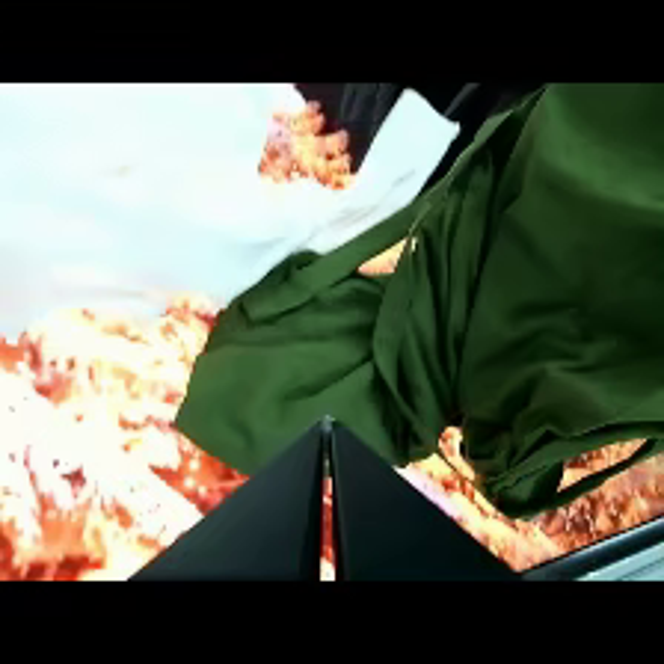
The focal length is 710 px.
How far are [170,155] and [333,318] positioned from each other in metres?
0.20

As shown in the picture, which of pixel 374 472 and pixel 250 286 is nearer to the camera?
pixel 374 472

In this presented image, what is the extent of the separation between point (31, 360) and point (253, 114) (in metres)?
0.29

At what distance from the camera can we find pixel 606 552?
2.409 feet

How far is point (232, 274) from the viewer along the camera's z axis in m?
0.64

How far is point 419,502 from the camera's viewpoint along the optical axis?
131 millimetres

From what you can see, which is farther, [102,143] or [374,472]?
[102,143]

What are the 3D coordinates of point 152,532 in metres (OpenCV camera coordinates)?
(-0.124, 0.149, 0.563)

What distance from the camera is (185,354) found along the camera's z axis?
62.6 centimetres

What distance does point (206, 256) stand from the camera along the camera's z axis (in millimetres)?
607

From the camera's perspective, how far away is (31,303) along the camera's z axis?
1.821ft

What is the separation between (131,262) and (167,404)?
12.3cm

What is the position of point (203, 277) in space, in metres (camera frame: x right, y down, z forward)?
(-0.093, -0.058, 0.621)

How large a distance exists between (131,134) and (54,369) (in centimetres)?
19.9

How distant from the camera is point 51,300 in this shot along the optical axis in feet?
1.84

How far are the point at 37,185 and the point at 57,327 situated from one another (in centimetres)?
12.2

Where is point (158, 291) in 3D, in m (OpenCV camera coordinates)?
(-0.130, -0.044, 0.612)

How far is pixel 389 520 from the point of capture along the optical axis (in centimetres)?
12.7

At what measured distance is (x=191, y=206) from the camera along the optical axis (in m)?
0.59

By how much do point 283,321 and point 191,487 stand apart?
0.17 metres

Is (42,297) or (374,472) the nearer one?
(374,472)
